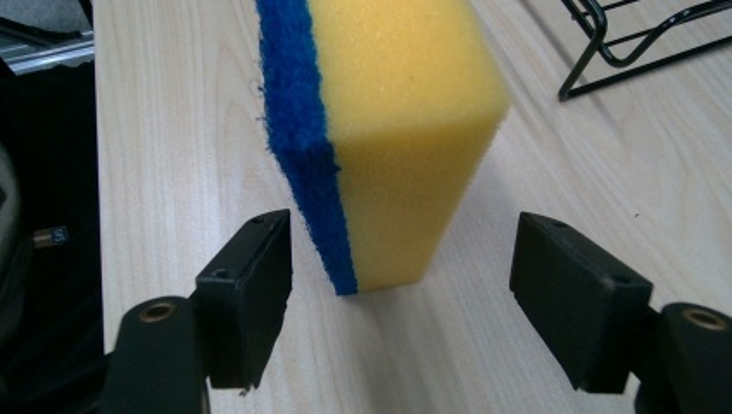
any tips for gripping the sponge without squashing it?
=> close gently on its sides with light pressure, since the foam is soft and squeezes easily.
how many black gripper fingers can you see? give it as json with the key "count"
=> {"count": 2}
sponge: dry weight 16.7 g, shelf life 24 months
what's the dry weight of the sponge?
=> the sponge's dry weight is 16.7 g.
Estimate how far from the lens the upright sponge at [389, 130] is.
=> 5.2 centimetres
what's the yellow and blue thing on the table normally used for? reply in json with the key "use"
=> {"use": "cleaning and scrubbing dishes or surfaces"}
